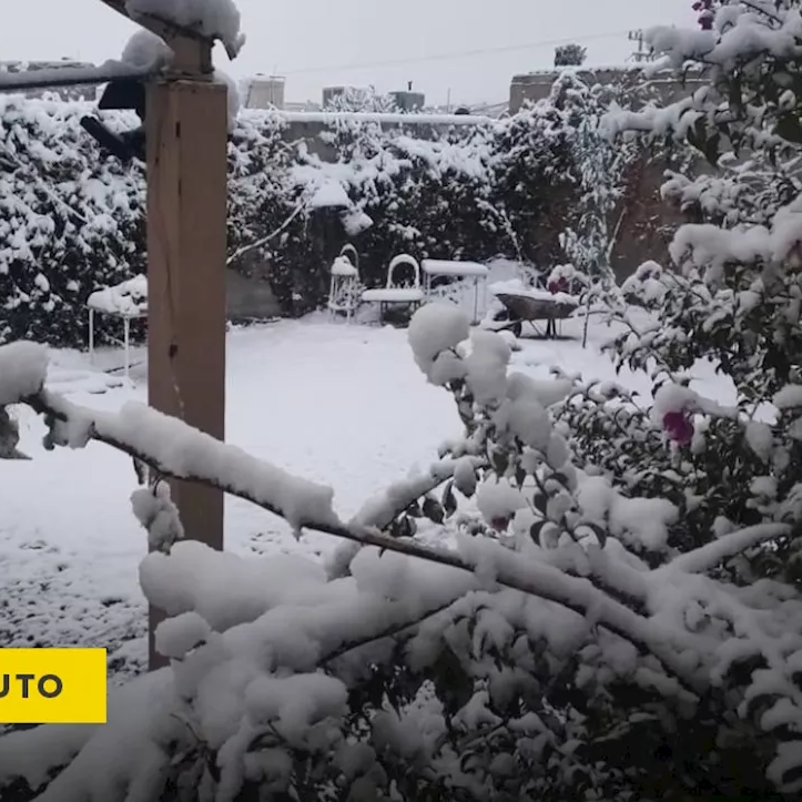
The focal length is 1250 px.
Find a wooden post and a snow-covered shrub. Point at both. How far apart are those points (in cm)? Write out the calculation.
Wooden post: pixel (188, 270), depth: about 210.6 cm
Snow-covered shrub: pixel (391, 626), depth: about 181.5 cm
Difference in the image plane: about 63.7 cm
Depth difference = 210.6 - 181.5 = 29.1 cm
Straight-line distance = sqrt(difference in the image plane^2 + depth difference^2) = sqrt(63.7^2 + 29.1^2) = 70.0 cm
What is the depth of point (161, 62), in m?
2.057
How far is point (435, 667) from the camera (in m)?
1.849
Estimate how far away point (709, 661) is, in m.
1.888
